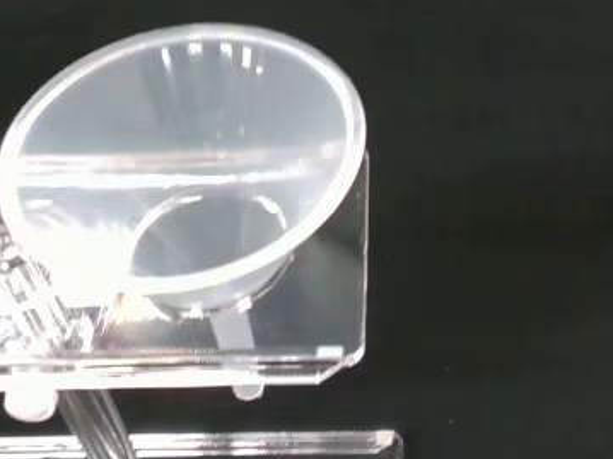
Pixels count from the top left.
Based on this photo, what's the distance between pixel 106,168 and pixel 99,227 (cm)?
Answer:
Roughly 1.9 centimeters
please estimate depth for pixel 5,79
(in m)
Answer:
Roughly 0.646 meters
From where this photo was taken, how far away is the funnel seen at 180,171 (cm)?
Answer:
Roughly 29.8 centimeters
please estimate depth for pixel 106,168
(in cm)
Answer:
Roughly 29.2 centimeters
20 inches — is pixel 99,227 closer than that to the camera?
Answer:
Yes
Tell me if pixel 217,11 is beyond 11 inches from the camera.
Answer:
Yes
